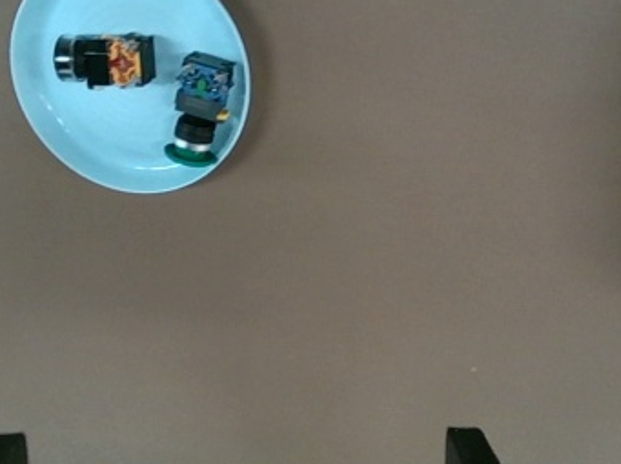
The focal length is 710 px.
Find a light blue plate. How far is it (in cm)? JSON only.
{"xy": [108, 133], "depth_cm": 55.8}
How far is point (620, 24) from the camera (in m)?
0.46
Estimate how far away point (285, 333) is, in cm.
60.2
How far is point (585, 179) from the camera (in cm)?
50.2
